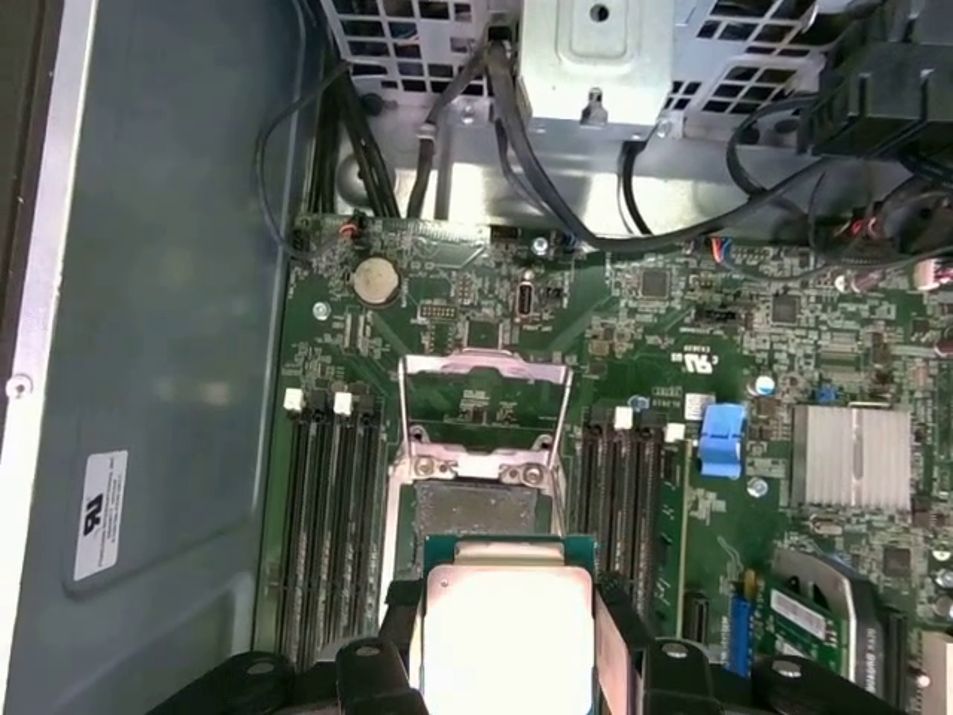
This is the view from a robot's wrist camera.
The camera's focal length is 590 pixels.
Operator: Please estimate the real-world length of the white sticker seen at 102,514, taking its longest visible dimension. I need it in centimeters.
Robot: About 3.0 cm, I think.
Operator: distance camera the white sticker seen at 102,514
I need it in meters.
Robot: The camera is 0.145 m from the white sticker seen at 102,514.
